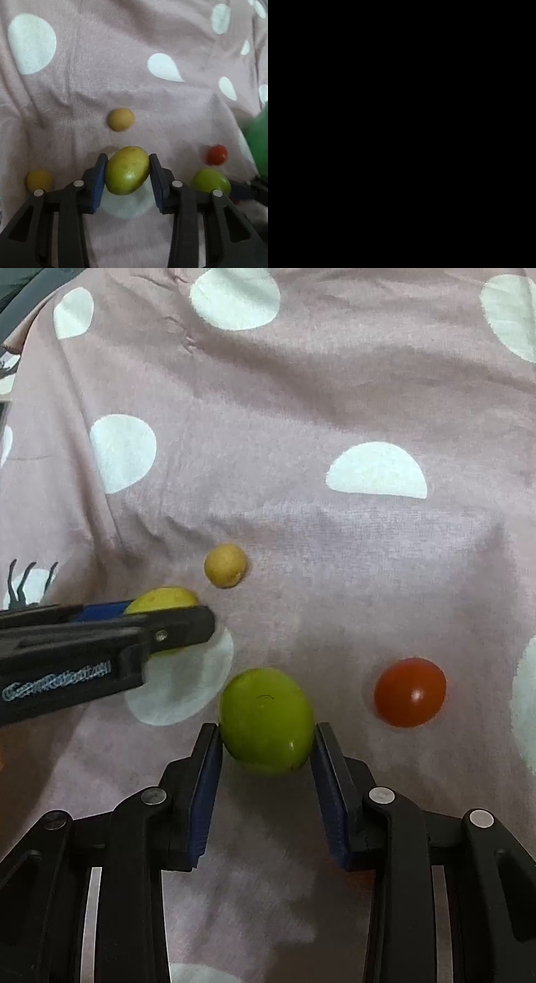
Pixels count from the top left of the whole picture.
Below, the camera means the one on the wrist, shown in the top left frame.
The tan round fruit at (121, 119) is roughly 3 cm across.
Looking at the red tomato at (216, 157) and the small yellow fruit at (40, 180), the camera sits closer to the small yellow fruit.
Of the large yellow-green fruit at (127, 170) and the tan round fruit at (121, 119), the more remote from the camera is the tan round fruit.
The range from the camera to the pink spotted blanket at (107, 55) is 15 cm.
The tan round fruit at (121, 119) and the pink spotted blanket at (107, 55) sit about 8 cm from each other.
